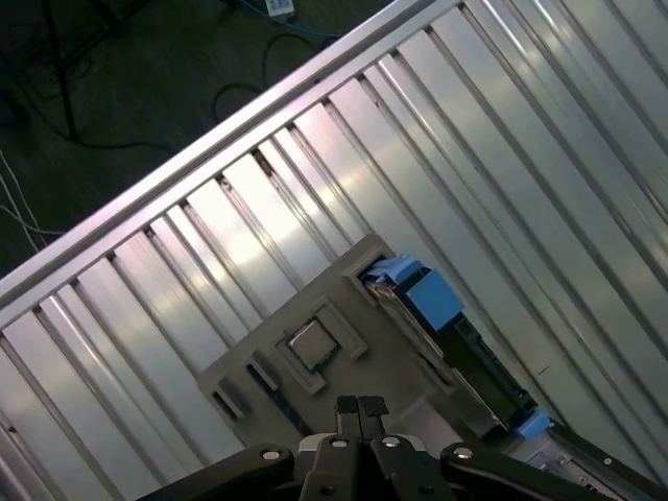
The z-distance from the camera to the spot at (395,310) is 273 mm.
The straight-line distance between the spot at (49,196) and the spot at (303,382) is 1176 mm.
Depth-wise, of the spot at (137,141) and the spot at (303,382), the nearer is the spot at (303,382).
